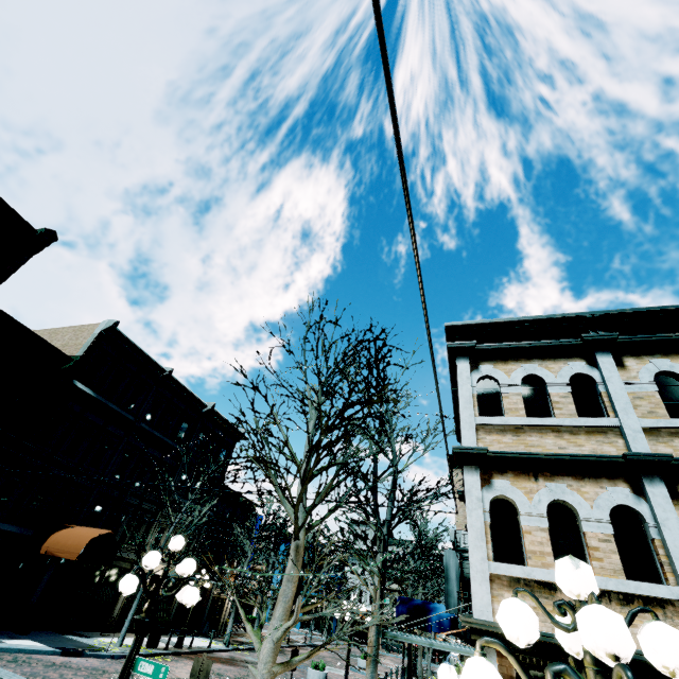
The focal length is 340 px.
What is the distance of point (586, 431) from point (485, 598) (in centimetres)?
382

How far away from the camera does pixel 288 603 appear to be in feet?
20.1

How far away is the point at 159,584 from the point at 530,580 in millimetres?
6069

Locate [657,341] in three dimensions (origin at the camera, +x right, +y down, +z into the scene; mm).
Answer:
(7089, 36, 7574)

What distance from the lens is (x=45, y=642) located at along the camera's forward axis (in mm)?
14711

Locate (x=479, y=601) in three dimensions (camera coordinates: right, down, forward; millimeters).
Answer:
(2336, 4378, 5684)

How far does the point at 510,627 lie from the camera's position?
7.02ft

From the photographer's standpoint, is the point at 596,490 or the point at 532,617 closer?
the point at 532,617

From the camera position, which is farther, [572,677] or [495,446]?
[495,446]

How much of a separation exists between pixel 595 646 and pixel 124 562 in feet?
86.6

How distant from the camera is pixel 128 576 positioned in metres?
4.81

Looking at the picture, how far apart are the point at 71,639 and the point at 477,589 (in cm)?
2090

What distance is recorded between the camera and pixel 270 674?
5.58 meters

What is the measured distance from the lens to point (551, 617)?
7.13 ft

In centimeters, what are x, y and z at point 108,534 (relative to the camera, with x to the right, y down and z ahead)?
(-1080, 911, 1588)

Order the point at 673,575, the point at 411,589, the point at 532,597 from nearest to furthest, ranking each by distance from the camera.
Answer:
the point at 532,597
the point at 673,575
the point at 411,589

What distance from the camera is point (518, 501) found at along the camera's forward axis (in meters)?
6.53

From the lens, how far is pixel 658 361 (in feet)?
24.2

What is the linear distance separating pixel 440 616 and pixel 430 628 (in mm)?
822

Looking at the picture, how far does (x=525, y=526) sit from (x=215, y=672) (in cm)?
1849

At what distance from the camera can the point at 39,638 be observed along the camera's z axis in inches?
599

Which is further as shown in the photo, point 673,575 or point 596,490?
point 596,490

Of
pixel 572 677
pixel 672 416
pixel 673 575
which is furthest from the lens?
pixel 672 416
